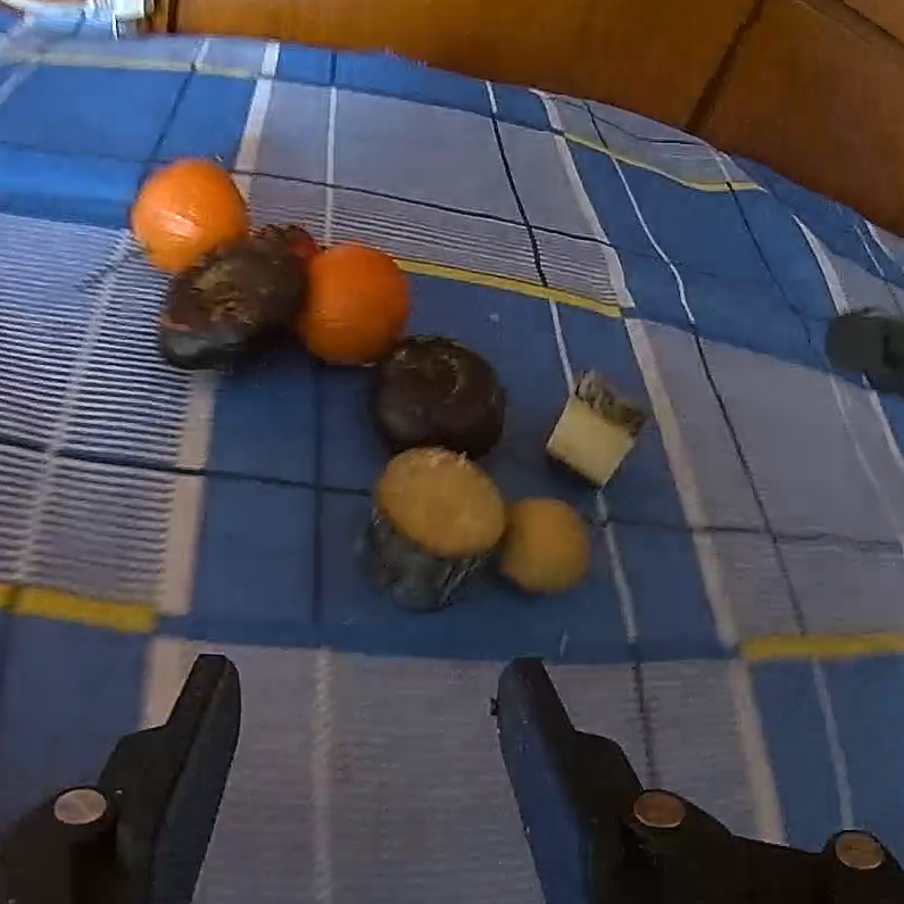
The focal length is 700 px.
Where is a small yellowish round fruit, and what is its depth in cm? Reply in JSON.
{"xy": [544, 556], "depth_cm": 18.5}
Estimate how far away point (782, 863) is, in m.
0.07
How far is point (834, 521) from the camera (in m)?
0.25
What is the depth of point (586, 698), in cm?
18.1
